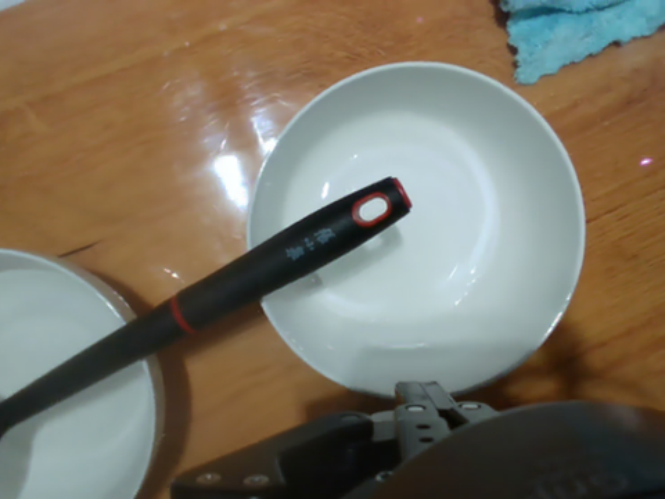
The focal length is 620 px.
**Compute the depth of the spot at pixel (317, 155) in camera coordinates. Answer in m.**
That's 0.392 meters.

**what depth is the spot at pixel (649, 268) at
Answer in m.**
I'd say 0.429 meters.

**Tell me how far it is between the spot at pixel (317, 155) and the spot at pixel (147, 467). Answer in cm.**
I'd say 20.8 centimeters.

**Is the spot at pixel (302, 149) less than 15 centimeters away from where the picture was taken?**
No

